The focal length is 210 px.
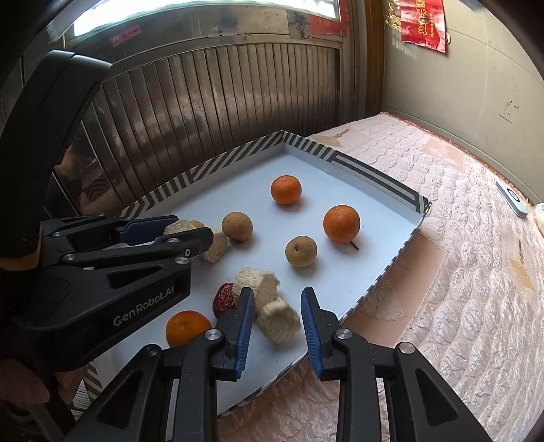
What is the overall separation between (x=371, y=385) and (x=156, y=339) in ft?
0.513

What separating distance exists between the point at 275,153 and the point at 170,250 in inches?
9.45

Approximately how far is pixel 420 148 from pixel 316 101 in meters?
0.298

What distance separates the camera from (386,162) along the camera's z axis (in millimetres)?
274

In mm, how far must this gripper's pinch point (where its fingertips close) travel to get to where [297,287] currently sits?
34

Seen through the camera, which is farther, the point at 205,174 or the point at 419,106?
the point at 419,106

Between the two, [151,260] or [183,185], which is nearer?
[151,260]

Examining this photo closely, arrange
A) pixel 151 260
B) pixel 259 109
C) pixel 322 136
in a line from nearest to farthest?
pixel 151 260, pixel 322 136, pixel 259 109

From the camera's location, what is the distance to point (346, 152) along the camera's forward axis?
0.295 m

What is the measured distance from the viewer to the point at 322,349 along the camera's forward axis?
6.8 centimetres

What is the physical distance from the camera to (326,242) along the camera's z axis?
0.601 feet

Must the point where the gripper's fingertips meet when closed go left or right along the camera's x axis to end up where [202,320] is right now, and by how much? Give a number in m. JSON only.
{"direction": "left", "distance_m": 0.048}

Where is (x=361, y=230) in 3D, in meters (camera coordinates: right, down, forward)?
(0.084, -0.011, 0.188)

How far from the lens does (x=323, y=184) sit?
239 mm

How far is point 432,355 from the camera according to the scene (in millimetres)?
106

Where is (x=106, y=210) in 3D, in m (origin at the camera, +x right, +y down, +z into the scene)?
(-0.276, -0.052, 0.264)

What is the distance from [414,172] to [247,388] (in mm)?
342

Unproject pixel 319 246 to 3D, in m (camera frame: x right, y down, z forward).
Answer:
(0.040, 0.004, 0.181)

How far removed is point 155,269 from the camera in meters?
0.080

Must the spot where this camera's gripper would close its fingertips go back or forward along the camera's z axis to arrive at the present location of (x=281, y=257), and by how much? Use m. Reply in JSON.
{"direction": "forward", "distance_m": 0.048}

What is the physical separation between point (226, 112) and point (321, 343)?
0.398 m

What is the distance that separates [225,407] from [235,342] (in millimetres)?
80

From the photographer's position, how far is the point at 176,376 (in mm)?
61

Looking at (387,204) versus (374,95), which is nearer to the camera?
(387,204)

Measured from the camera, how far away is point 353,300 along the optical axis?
14.6 cm

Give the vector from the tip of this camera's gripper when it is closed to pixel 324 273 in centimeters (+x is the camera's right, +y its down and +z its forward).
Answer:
(4.0, -1.1, 3.5)

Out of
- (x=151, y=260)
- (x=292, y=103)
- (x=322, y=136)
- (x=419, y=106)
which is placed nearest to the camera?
(x=151, y=260)
